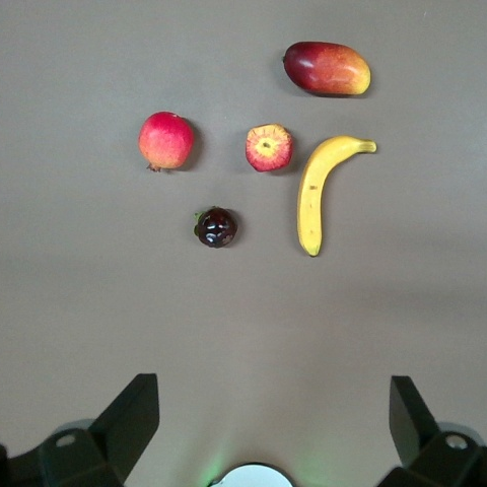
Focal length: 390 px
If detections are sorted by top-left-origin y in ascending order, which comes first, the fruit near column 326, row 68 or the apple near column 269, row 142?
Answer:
the fruit
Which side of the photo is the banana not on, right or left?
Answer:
left
